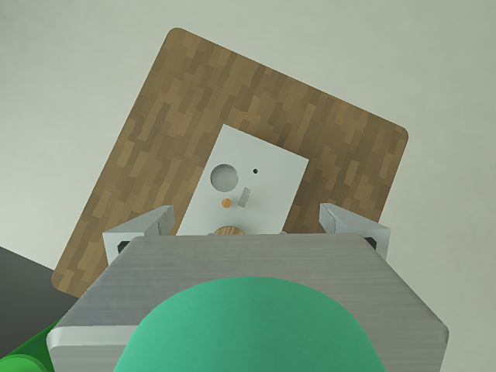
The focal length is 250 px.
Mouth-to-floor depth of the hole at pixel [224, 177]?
Approx. 0.034 meters

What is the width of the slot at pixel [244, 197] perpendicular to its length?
Approx. 0.010 meters

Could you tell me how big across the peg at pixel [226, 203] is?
Approx. 0.011 meters

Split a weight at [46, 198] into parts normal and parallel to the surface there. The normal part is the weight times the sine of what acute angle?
Approx. 90°

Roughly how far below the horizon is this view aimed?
Approx. 84°

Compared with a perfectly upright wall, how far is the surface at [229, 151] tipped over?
Approx. 90°

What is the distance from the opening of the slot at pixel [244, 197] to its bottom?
Approx. 0.007 meters

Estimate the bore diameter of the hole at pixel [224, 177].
Approx. 0.039 meters

